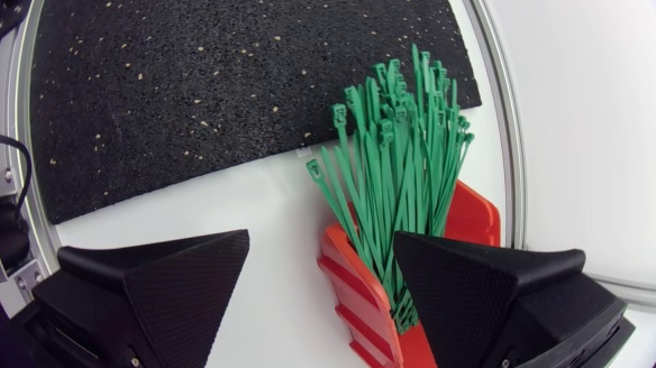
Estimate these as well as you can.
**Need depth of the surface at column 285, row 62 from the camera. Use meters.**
~0.217 meters

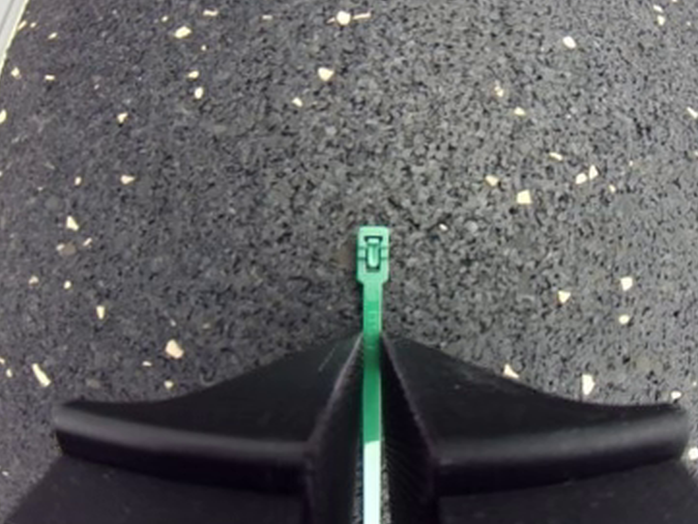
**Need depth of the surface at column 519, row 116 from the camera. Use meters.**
~0.121 meters

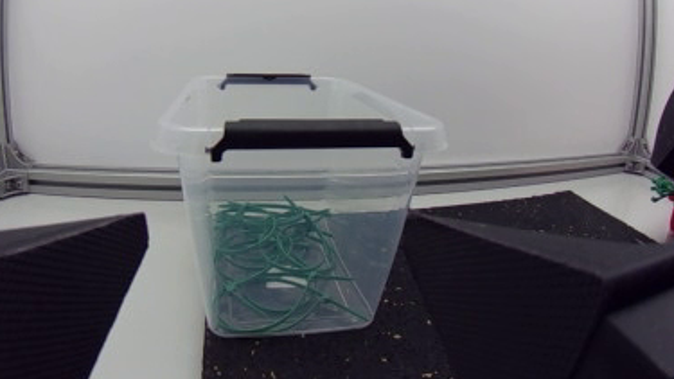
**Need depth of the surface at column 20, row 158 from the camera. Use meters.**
~0.505 meters

